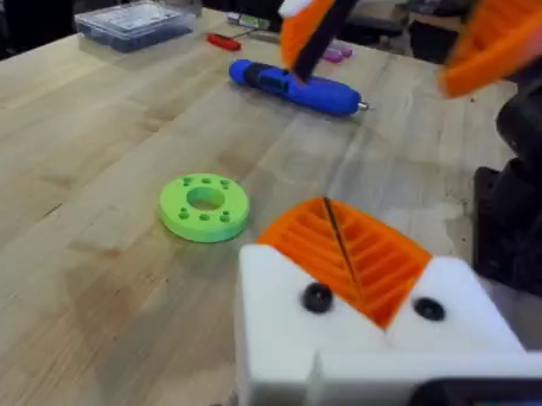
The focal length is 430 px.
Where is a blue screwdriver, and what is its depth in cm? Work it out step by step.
Location: (325, 95)
Endpoints: (230, 68), (367, 107)
Apparent size = √((367 - 230)² + (107 - 68)²) = 142 px
Real size ≈ 22.1 cm
Distance = focal length · real size / apparent size = 430 · 22.1 / 142 = 66.9 cm
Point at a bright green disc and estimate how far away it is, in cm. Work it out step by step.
Location: (204, 209)
Endpoints: (159, 208), (248, 208)
Apparent size = 248 - 159 = 89 px
Real size ≈ 8.5 cm
Distance = focal length · real size / apparent size = 430 · 8.5 / 89 = 41.1 cm
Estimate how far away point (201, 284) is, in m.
0.364
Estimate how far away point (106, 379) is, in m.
0.291
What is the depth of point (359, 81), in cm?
76.2
